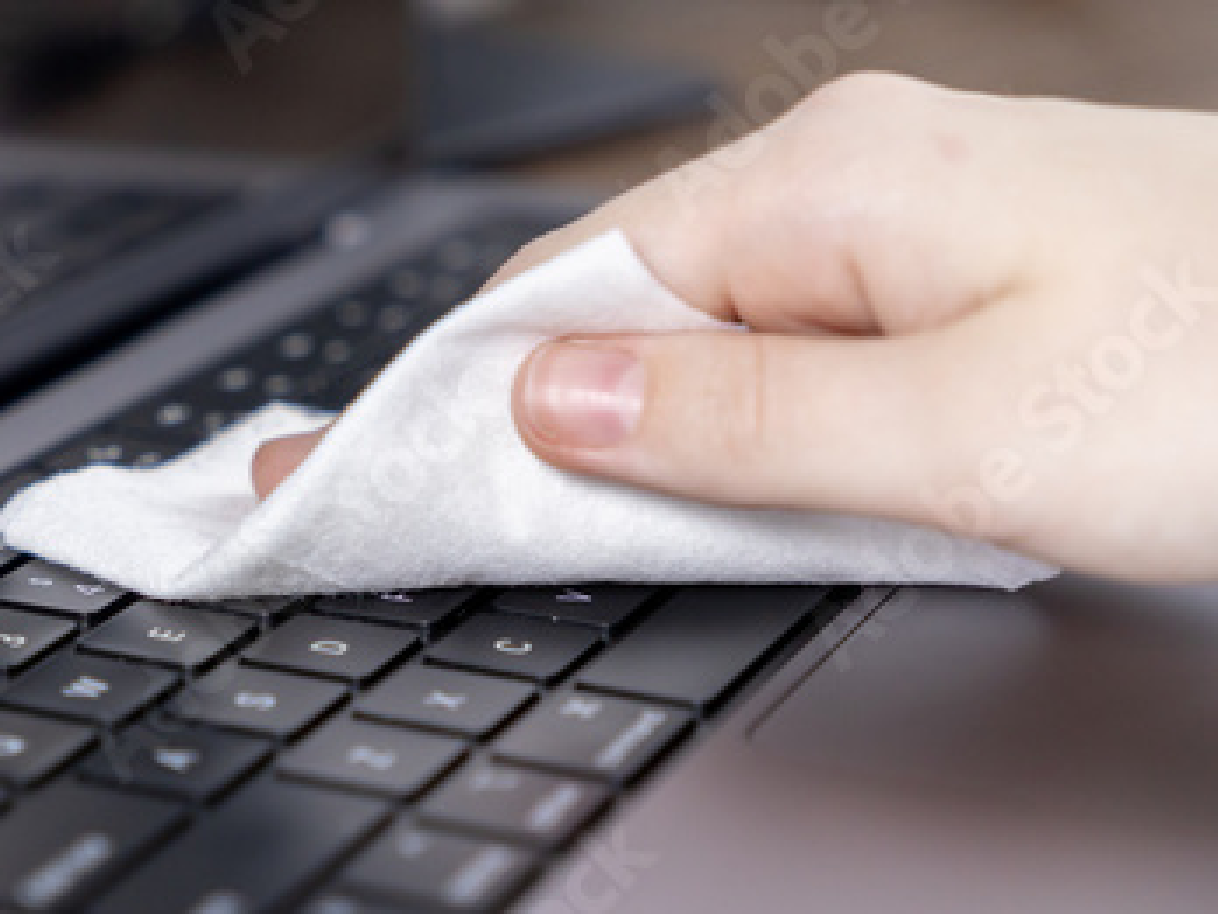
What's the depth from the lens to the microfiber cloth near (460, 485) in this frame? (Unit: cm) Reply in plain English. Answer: It's 42.1cm away.
